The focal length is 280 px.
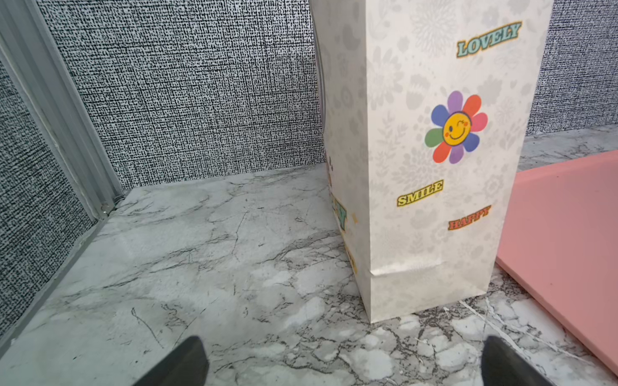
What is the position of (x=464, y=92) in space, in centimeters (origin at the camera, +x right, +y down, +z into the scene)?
(9.1, -5.4, 15.3)

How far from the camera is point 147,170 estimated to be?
51.0cm

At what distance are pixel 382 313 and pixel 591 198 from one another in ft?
1.112

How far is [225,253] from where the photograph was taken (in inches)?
12.98

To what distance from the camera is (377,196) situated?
0.574 feet

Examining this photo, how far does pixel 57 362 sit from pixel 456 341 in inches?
12.50

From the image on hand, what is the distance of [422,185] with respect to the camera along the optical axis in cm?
17.4

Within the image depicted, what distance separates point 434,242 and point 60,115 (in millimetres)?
510

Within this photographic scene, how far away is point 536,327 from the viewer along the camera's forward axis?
0.698 feet

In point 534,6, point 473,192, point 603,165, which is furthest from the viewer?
point 603,165

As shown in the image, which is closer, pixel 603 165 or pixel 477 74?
pixel 477 74

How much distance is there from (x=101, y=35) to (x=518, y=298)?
584 mm

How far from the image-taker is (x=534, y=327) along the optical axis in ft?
0.699

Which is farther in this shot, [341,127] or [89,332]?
[89,332]

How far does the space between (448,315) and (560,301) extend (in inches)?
3.94

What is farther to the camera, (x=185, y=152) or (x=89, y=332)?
(x=185, y=152)

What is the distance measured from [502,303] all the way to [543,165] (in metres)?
0.310

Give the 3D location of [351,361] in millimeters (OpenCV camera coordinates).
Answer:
(34, 120, 213)

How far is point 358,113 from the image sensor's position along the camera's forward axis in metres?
0.158

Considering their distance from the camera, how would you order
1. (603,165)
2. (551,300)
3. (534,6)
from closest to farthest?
1. (534,6)
2. (551,300)
3. (603,165)

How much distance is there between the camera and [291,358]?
223mm

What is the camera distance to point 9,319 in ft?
1.147

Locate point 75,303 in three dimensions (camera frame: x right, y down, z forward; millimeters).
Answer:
(-220, 99, 295)
